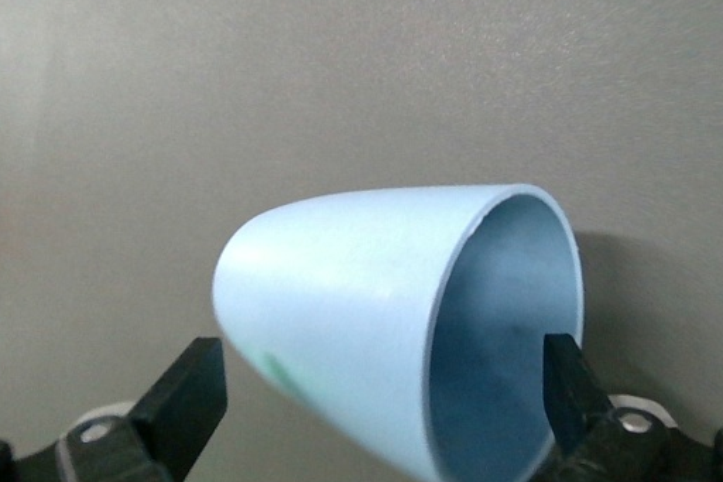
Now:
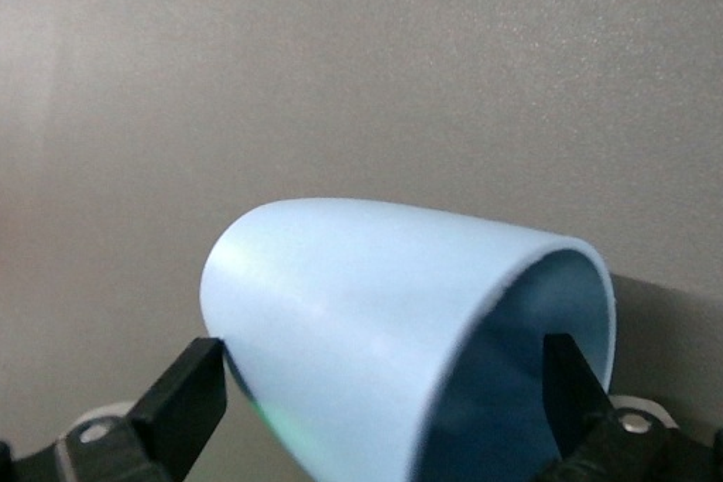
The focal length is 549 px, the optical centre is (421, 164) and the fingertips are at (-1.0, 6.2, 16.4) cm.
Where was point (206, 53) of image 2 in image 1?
[205, 54]
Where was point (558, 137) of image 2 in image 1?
[535, 136]
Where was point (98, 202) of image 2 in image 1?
[94, 197]
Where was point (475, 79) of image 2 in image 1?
[462, 84]
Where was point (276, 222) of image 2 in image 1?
[282, 222]
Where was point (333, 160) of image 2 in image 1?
[331, 156]
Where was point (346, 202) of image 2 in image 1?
[349, 193]
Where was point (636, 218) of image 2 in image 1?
[602, 206]
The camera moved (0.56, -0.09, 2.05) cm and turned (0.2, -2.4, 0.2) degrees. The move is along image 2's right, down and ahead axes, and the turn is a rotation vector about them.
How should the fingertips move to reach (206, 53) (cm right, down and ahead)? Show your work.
In image 1: (205, 54)
Lens distortion: small
Corrected for the turn = (205, 54) rotated by (-0.2, 2.4, -0.2) degrees = (231, 58)
Disparity in x = 231 − 206 = 25 px
Pixels from centre = 231 − 421 = -190 px
Depth = (focal length × move right − pixels from centre × move ahead) ÷ disparity = (549 × 0.56 − (-190) × 2.05) ÷ 25 = (307.44 − (-389.5)) ÷ 25 = 696.94 ÷ 25 = 27.9 cm
Right of the camera = (x − centre x) × depth ÷ focal length = (206 − 421) × 27.9 ÷ 549 = -10.9 cm
Down from the camera = (y − centre y) × depth ÷ focal length = (53 − 164) × 27.9 ÷ 549 = -5.6 cm
Offset = (right, down, depth) − fingertips = (-10.9, -5.6, 27.9) − (-1.0, 6.2, 16.4) = (-9.9, -11.8, 11.5) cm
Between the fingers? no
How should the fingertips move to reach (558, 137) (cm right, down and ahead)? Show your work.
In image 1: (535, 136)
Lens distortion: small
Corrected for the turn = (535, 136) rotated by (-0.2, 2.4, -0.2) degrees = (559, 137)
Disparity in x = 559 − 558 = 1 px, too small to triangulate
Estimated depth ≈ 16.3 cm
Right of the camera = (x − centre x) × depth ÷ focal length = (558 − 421) × 16.3 ÷ 549 = 4.1 cm
Down from the camera = (y − centre y) × depth ÷ focal length = (137 − 164) × 16.3 ÷ 549 = -0.8 cm
Offset = (right, down, depth) − fingertips = (4.1, -0.8, 16.3) − (-1.0, 6.2, 16.4) = (5.1, -7.0, -0.1) cm
Between the fingers? no
